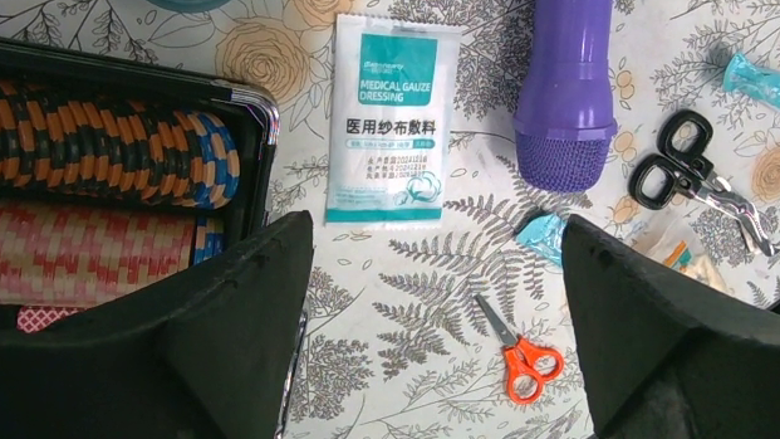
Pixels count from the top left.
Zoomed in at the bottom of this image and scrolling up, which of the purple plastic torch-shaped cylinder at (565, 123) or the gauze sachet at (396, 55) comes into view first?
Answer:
the purple plastic torch-shaped cylinder
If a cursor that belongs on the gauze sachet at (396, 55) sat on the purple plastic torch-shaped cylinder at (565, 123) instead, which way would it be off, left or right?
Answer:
right
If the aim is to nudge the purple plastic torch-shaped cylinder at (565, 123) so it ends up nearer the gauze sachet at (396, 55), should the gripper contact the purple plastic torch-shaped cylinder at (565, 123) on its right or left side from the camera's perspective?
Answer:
right
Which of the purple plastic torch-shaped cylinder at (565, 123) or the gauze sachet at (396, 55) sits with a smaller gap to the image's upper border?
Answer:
the gauze sachet
